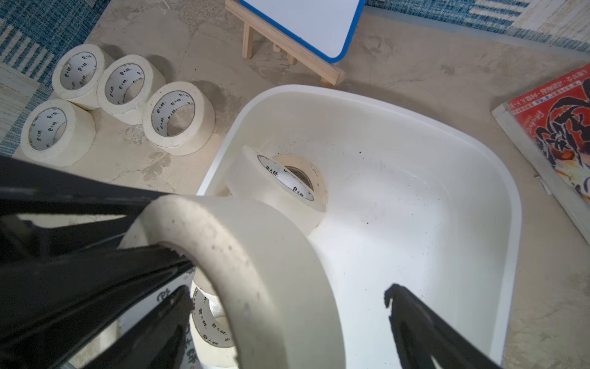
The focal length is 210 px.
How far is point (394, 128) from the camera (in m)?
0.26
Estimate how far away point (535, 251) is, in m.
0.28
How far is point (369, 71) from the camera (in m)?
0.36
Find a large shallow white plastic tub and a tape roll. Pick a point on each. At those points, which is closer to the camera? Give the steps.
Large shallow white plastic tub: at (421, 224), depth ≈ 29.7 cm
Tape roll: at (78, 71), depth ≈ 44.3 cm
Compare the depths: 29.7 < 44.3
Closer: large shallow white plastic tub
